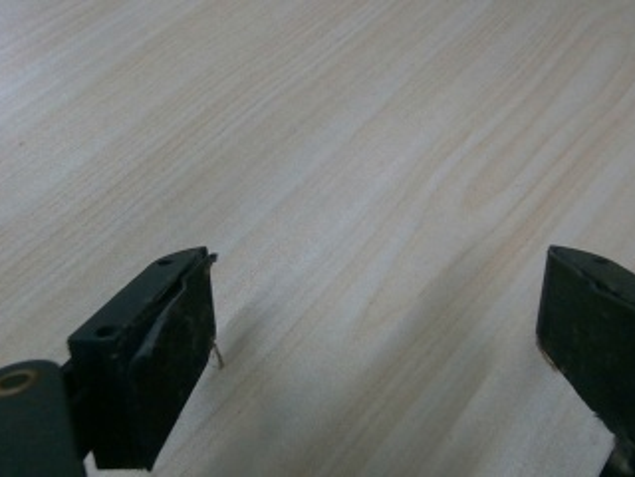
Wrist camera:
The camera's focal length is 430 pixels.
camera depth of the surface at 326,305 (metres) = 0.122
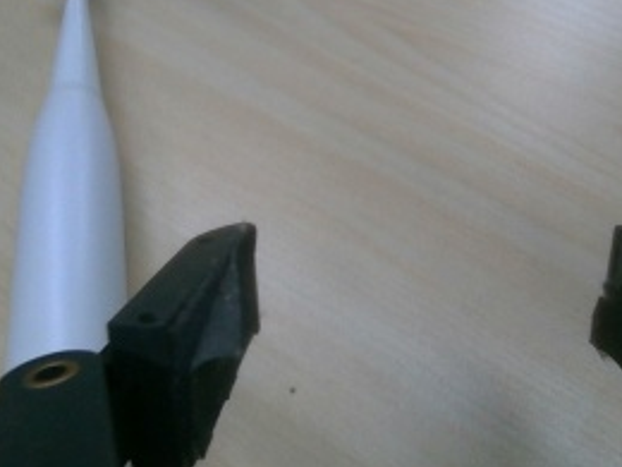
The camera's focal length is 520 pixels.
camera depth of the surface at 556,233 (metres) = 0.155
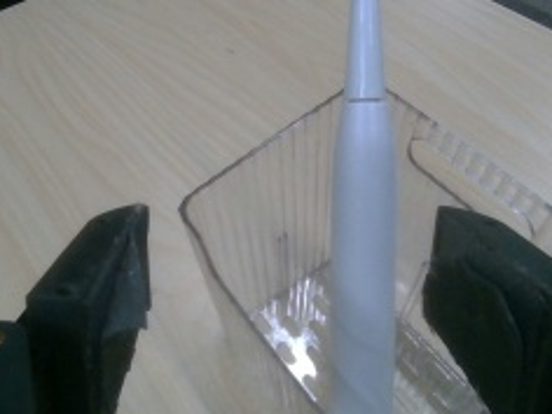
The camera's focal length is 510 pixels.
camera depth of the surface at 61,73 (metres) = 0.390
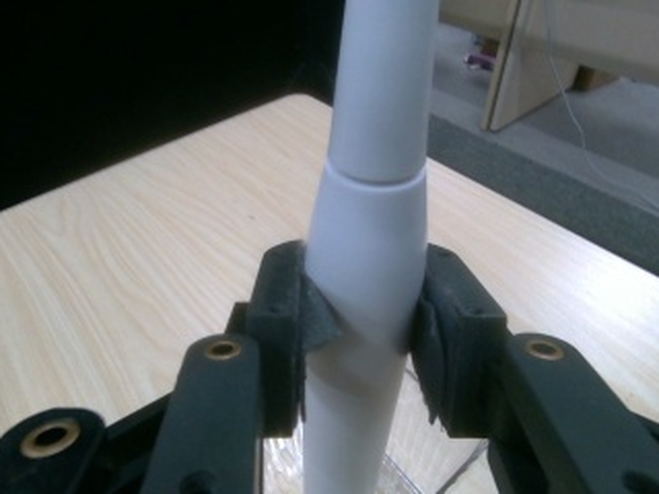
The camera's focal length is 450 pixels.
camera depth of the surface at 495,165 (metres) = 1.610
